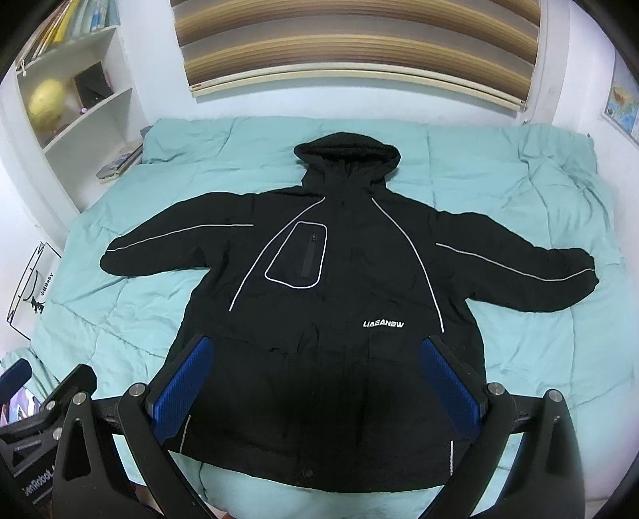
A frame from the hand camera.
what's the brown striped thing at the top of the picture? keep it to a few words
a window blind
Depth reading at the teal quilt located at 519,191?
53.8 cm.
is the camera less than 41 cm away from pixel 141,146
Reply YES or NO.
NO.
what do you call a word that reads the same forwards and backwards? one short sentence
it's called a palindrome.
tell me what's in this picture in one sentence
a black hooded jacket is laid out flat on a bed with a light teal quilt, with a striped window blind behind it and gripper fingers in the foreground.
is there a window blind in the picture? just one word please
yes
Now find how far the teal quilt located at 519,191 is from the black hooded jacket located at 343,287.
62.6 cm.
